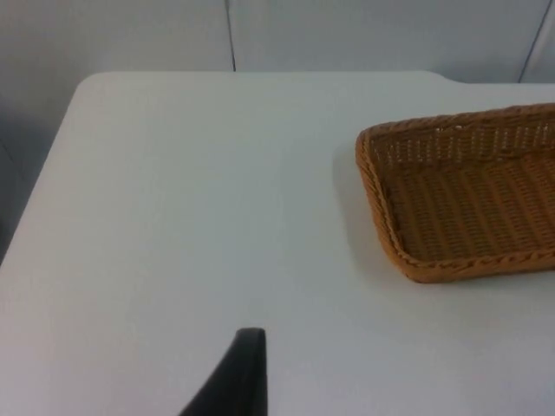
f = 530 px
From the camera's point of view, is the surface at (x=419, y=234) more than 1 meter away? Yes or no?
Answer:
No.
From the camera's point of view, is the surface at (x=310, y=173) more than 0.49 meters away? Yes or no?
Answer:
Yes.
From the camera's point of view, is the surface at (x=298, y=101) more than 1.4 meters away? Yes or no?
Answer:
No.
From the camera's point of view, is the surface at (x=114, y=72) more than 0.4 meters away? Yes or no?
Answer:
Yes.
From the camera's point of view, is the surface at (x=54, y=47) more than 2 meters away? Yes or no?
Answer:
No.
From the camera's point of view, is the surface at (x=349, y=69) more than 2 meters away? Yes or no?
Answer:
No.
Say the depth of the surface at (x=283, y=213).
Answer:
0.582 meters.
